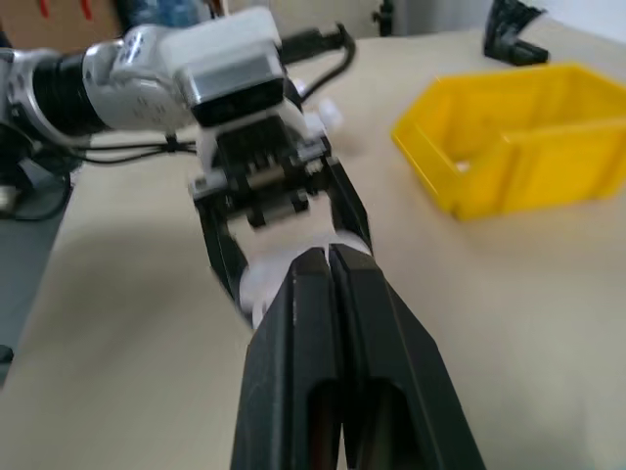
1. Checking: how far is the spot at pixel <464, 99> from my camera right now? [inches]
It's roughly 14.1 inches from the lens.
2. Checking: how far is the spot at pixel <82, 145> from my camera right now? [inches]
It's roughly 11.8 inches from the lens.
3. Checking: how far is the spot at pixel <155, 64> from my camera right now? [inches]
It's roughly 9.2 inches from the lens.
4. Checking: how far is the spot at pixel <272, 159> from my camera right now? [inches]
It's roughly 7.5 inches from the lens.
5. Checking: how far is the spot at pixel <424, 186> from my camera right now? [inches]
It's roughly 13.6 inches from the lens.
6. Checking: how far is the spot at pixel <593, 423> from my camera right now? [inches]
It's roughly 7.5 inches from the lens.
